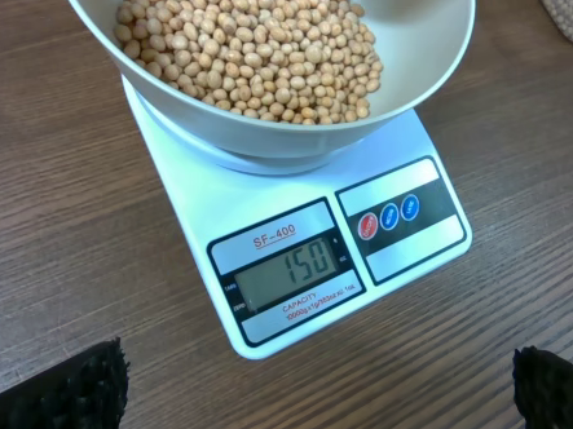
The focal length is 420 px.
How wide does the display measure? Answer in a sentence.

It measures about 1.9 cm.

Tell me how far into the scene the display sits, measured from the camera. Tell me briefly.

Close to 21.8 cm.

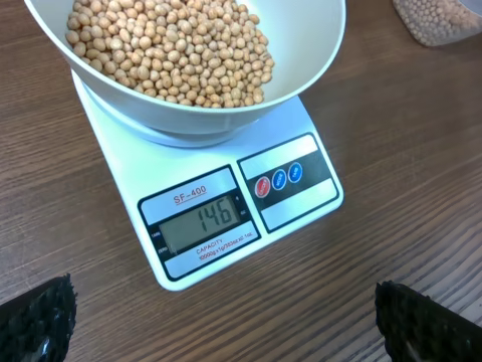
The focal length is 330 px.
Tell me how far into the scene the display sits, measured from the camera. Tell me briefly.

Close to 21.4 cm.

